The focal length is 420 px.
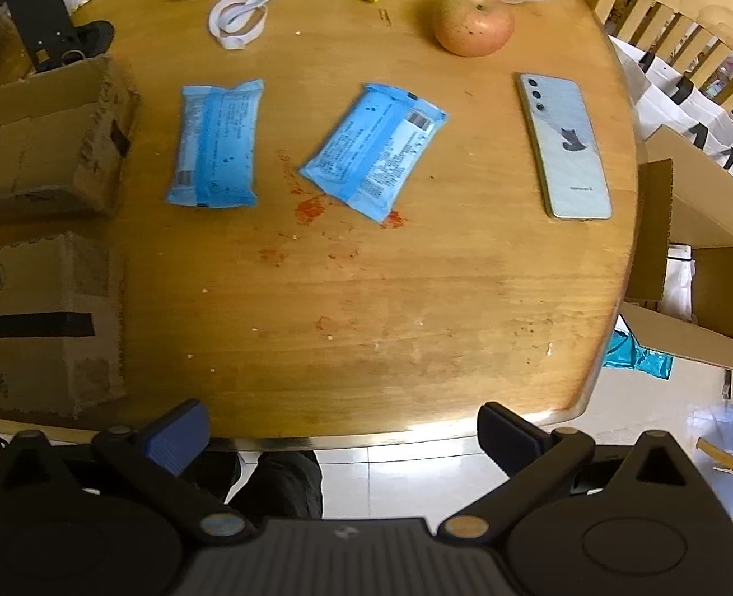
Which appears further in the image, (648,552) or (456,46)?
(456,46)

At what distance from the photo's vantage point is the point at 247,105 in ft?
1.04

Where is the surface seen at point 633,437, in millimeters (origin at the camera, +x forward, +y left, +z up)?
(1016, -812, -412)

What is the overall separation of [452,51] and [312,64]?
0.14 m

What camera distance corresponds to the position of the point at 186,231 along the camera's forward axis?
12.70 inches

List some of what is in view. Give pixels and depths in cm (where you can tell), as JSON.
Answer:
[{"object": "apple", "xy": [471, 19], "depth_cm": 29.6}, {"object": "open carton", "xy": [715, 262]}, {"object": "wooden chair", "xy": [682, 17]}, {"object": "pale phone", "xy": [563, 145], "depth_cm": 34.5}]

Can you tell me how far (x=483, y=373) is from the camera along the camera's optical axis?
1.078 feet

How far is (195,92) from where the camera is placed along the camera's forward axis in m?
0.32

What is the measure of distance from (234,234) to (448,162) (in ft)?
0.63

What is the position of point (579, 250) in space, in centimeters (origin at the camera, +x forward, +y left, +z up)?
(34.6, -19.6, 4.4)

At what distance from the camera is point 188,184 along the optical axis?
0.30 meters

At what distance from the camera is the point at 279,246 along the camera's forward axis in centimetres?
32.7

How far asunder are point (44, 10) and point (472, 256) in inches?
19.01

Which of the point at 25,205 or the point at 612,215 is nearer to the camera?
the point at 25,205

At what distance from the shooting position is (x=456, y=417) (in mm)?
323

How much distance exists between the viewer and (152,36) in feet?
1.12

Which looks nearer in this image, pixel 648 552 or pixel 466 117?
pixel 648 552

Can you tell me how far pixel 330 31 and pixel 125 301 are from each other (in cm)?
32.2
